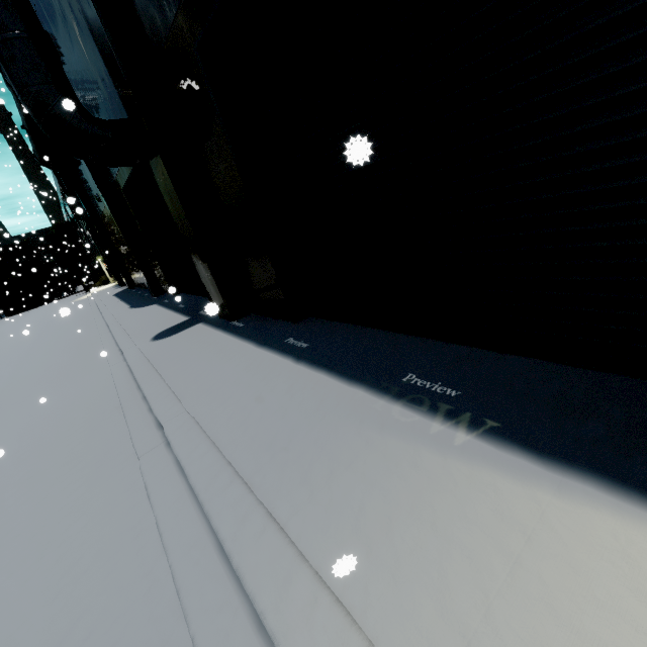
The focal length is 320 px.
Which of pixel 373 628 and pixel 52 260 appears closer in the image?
pixel 373 628

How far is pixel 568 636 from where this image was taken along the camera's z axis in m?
1.43

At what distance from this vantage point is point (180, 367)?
19.4 ft

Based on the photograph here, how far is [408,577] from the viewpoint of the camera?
71.7 inches

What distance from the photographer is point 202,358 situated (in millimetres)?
5984

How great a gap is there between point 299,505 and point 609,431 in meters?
2.28

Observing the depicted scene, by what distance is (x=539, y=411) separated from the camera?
8.52 ft

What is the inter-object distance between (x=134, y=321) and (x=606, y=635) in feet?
41.8

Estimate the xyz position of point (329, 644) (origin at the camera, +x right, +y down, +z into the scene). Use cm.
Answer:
(3, 161, 162)

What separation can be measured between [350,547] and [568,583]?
1.15 meters

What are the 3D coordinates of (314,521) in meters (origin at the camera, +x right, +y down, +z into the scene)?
(-0.06, 1.41, 2.31)

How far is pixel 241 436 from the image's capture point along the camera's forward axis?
3.48m

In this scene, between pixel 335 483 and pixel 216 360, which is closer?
pixel 335 483

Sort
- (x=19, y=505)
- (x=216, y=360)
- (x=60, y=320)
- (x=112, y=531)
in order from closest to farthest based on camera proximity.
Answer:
(x=112, y=531) → (x=19, y=505) → (x=216, y=360) → (x=60, y=320)

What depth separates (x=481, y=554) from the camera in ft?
5.96

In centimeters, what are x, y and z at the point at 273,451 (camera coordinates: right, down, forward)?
(-48, 123, 311)

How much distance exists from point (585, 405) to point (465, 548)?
5.03ft

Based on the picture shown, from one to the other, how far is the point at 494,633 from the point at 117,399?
6574 mm

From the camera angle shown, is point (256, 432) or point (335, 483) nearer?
point (335, 483)

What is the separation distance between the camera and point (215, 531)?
8.10 ft

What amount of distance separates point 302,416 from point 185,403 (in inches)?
79.7

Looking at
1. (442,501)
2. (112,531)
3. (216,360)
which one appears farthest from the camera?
(216,360)

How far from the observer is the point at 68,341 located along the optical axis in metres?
13.3
